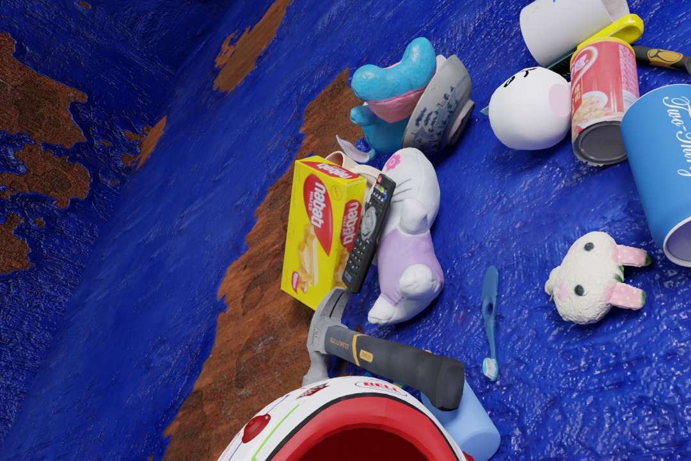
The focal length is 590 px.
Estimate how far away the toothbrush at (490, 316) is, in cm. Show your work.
Edges: (490, 265), (490, 380)
Real span parallel to the image plane ~ 11.8 cm
Span in pixels = 380 - 265 = 115 px
Distance from the camera = focal length * real span / span in pixels = 590 * 11.8 / 115 = 60.5 cm
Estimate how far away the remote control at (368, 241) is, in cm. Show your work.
Edges: (386, 176), (350, 292)
Real span parallel to the image plane ~ 14.3 cm
Span in pixels = sqrt((386 - 350)**2 + (292 - 176)**2) = 121 px
Distance from the camera = focal length * real span / span in pixels = 590 * 14.3 / 121 = 69.7 cm
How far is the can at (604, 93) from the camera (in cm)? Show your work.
Edges: (603, 37), (606, 165)
Real span parallel to the image plane ~ 13.1 cm
Span in pixels = sqrt((606 - 603)**2 + (165 - 37)**2) = 128 px
Distance from the camera = focal length * real span / span in pixels = 590 * 13.1 / 128 = 60.4 cm
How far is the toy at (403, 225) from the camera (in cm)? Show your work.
Edges: (416, 148), (399, 323)
Real span parallel to the image plane ~ 21.6 cm
Span in pixels = sqrt((416 - 399)**2 + (323 - 148)**2) = 176 px
Distance from the camera = focal length * real span / span in pixels = 590 * 21.6 / 176 = 72.4 cm
